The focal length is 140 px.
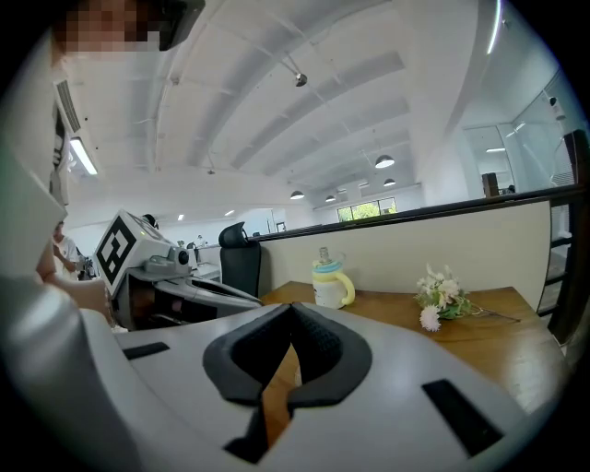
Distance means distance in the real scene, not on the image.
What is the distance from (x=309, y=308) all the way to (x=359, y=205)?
19.985 feet

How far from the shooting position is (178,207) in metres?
3.484

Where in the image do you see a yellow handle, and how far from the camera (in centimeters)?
(349, 289), 38.3 centimeters

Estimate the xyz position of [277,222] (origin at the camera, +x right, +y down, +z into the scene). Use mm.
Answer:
(-657, -480, 5606)

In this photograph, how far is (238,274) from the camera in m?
0.922

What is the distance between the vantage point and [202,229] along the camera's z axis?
4.328m

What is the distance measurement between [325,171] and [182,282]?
5818 mm

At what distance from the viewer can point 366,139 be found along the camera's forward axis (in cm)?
342.0

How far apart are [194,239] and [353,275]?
5170mm

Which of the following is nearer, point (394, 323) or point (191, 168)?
point (394, 323)

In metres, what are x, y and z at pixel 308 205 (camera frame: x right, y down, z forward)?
(0.661, -1.278, 5.955)

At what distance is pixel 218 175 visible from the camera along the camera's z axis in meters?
4.053

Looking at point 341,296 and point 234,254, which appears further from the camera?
point 234,254

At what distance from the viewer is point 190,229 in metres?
4.106

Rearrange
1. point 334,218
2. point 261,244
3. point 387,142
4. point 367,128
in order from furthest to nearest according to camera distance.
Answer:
point 334,218 > point 387,142 > point 367,128 > point 261,244

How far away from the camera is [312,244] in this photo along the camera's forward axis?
2.207 feet

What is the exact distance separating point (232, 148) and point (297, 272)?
4.071 metres

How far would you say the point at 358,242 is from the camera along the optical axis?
1.731ft
